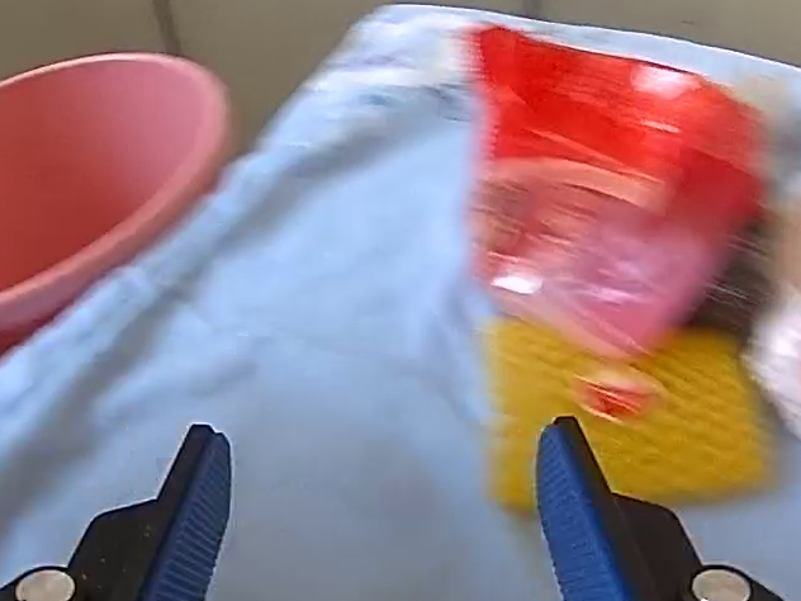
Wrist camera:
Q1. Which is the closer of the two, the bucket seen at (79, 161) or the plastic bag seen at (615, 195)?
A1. plastic bag

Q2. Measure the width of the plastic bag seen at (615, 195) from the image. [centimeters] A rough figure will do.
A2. 8

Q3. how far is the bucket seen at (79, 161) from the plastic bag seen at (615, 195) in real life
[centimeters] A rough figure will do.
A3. 35

